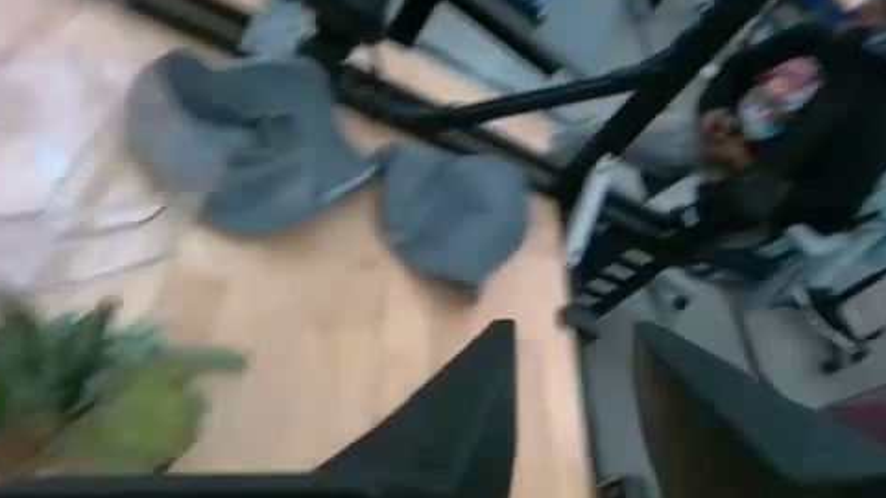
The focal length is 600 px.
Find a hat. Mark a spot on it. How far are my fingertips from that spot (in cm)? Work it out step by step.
Where the fingertips would meet: pixel (568, 340), depth ≈ 11.0 cm
Hat: pixel (255, 128), depth ≈ 59.1 cm
Ahead = object depth - fingertip depth = 59.1 - 11.0 = 48.1 cm
Right of the fingertips ≈ -26.5 cm
Down from the fingertips ≈ -12.6 cm
Straight-line distance = √(ahead² + right² + down²) = √(48.1² + (-26.5)² + (-12.6)²) = 56.3 cm
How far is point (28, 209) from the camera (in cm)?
44.5
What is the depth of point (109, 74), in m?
0.559
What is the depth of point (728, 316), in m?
2.735
